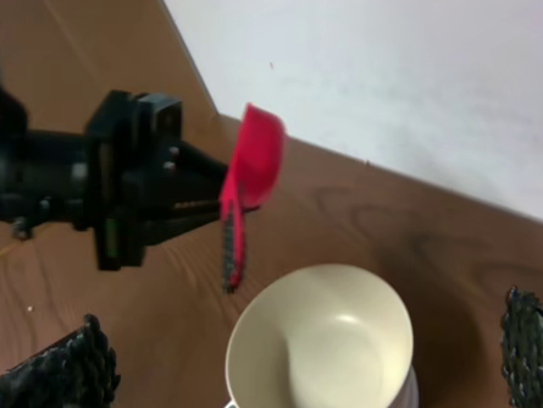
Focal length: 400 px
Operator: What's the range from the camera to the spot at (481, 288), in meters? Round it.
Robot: ~0.43 meters.
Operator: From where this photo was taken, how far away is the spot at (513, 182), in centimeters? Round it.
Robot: ~46 centimeters.
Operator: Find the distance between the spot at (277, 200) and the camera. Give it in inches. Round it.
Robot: ~27 inches.
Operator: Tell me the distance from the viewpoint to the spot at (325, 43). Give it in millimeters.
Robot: ~576 millimeters.
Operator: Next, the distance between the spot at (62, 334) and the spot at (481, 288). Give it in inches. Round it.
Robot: ~24 inches.
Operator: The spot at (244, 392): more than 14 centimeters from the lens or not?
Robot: Yes.
